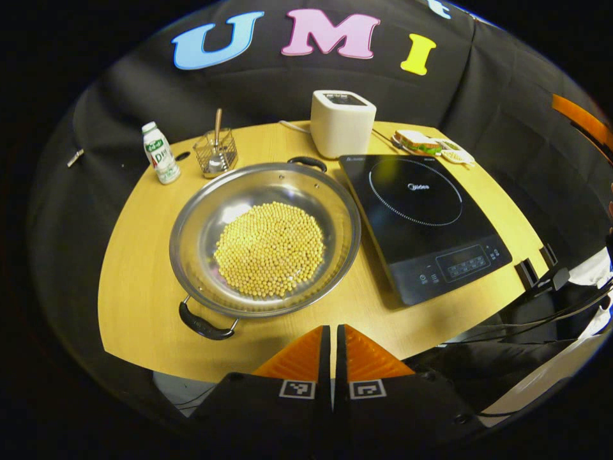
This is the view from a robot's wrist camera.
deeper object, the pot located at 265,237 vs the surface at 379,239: pot located at 265,237
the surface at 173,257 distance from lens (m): 0.25
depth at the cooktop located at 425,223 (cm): 28
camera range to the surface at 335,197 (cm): 31
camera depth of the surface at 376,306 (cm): 25
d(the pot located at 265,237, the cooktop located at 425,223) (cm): 25
